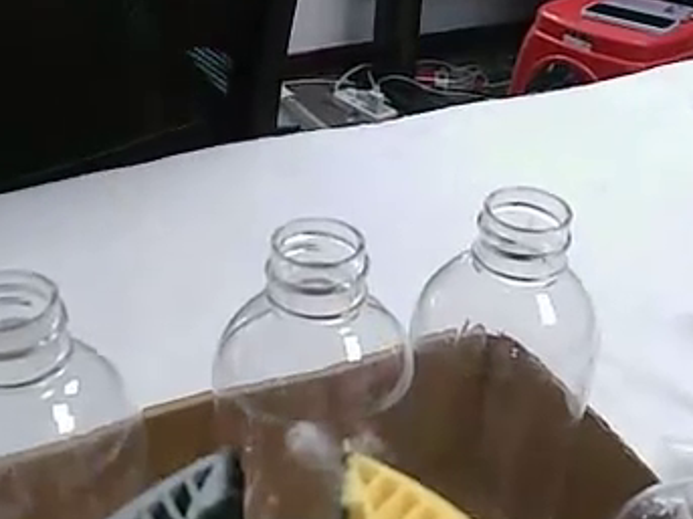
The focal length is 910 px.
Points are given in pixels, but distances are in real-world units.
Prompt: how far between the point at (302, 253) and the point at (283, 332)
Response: 1.6 cm

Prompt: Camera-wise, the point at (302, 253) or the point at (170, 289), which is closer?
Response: the point at (302, 253)

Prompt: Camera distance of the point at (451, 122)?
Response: 48.0 cm

